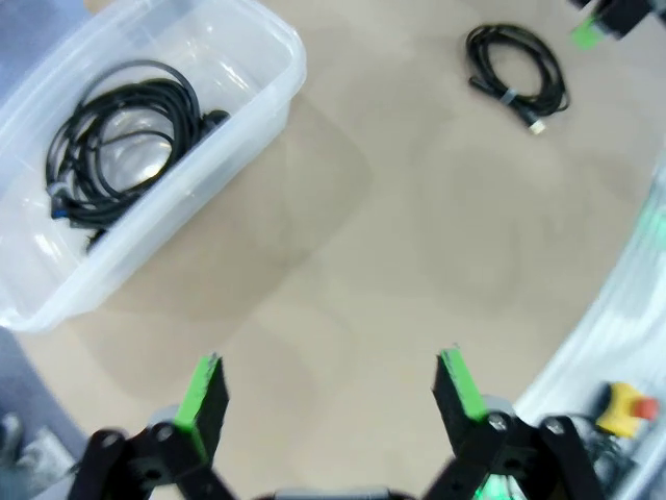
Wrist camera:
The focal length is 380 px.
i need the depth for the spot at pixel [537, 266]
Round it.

37 cm

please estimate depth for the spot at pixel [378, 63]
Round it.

39 cm

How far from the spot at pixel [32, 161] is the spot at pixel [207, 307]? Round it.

26 cm

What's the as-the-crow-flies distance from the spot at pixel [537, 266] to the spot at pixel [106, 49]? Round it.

51 cm

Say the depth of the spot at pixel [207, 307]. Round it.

34 cm

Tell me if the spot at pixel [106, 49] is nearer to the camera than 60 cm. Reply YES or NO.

YES

